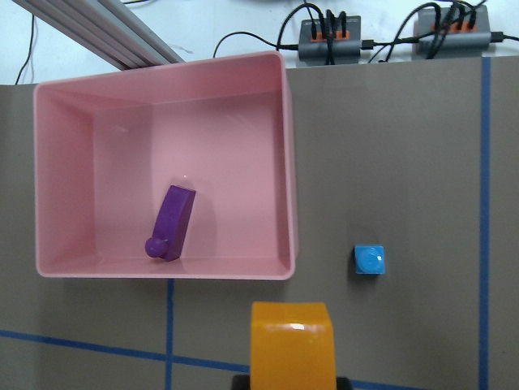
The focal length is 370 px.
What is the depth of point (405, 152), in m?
0.458
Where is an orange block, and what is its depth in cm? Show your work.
Pixel: (293, 351)
Edge pixels: (250, 346), (333, 346)
Apparent size = 333 − 250 = 83 px
Physical size ≈ 3.2 cm
Depth = focal length × physical size ÷ apparent size = 370 × 3.2 ÷ 83 = 14.3 cm
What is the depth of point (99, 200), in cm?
54.4
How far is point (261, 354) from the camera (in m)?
0.148
